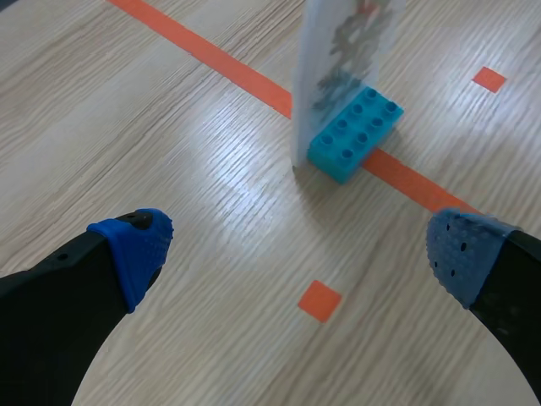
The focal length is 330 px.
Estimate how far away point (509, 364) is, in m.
0.182
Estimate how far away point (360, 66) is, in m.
0.188
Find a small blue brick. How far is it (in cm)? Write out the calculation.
Location: (339, 150)
Edge pixels: (321, 169), (385, 98)
Size in pixels = √((385 − 321)² + (169 − 98)²) = 96 px
True size ≈ 6.5 cm
Depth = focal length × true size ÷ size in pixels = 330 × 6.5 ÷ 96 = 22.3 cm
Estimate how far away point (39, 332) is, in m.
0.066
